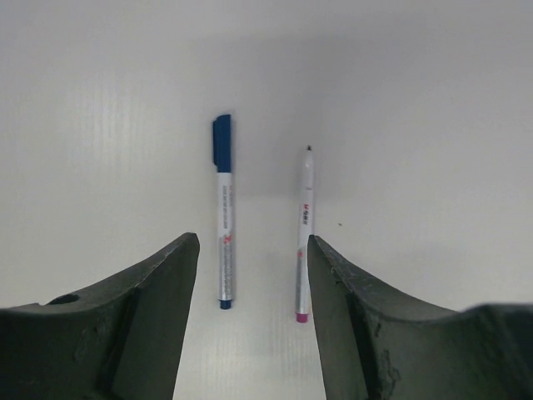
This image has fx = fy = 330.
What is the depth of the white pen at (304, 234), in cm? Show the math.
Actual span ≈ 13.4 cm
Endpoints: (301, 322), (309, 146)
Span in the image = √((309 − 301)² + (322 − 146)²) = 176 px
Distance = focal length × actual span / span in the image = 330 × 13.4 / 176 = 25.1 cm
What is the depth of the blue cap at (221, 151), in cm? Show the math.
Actual span ≈ 4.1 cm
Endpoints: (221, 115), (221, 172)
Span in the image = 172 − 115 = 57 px
Distance = focal length × actual span / span in the image = 330 × 4.1 / 57 = 23.7 cm
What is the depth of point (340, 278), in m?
0.115
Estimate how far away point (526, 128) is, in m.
0.267
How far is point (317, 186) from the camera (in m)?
0.251
